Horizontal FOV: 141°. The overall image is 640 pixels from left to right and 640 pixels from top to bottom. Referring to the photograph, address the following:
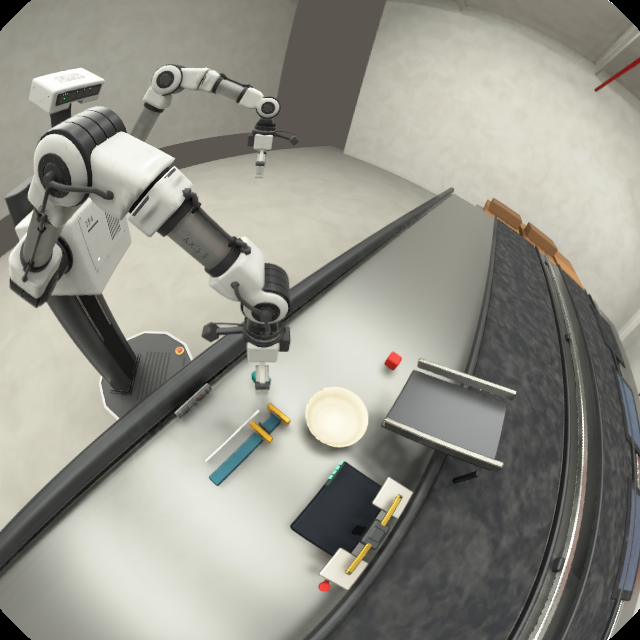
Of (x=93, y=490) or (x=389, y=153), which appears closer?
(x=93, y=490)

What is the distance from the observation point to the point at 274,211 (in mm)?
2859

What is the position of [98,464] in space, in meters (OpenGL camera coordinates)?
(-0.441, -0.288, -0.326)

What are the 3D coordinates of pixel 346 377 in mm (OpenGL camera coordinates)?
(66, -143, -635)

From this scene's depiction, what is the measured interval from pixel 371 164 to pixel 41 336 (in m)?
6.91

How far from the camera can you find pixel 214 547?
32.2cm

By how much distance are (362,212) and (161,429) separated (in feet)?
11.39

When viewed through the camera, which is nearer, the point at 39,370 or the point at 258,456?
the point at 258,456

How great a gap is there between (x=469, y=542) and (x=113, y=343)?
1361mm

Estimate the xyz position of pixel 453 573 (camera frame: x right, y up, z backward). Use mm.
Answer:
(274, -520, -298)

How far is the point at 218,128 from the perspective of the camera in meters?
5.35

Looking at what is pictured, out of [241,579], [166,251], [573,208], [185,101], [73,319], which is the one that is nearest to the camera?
[241,579]

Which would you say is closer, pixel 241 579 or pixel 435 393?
pixel 241 579

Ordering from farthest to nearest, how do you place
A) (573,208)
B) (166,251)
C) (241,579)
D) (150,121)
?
1. (573,208)
2. (166,251)
3. (150,121)
4. (241,579)

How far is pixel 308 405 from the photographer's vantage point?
20.46 inches

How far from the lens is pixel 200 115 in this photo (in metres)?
4.65

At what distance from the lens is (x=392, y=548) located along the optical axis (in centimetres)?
32.7

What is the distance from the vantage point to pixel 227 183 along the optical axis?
10.656 ft

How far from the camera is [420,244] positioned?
3.967 ft

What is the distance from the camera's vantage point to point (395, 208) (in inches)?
147.64

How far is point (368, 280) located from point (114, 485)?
95.5 centimetres

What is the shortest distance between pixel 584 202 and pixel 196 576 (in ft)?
22.73

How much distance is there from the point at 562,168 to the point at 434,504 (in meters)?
6.33
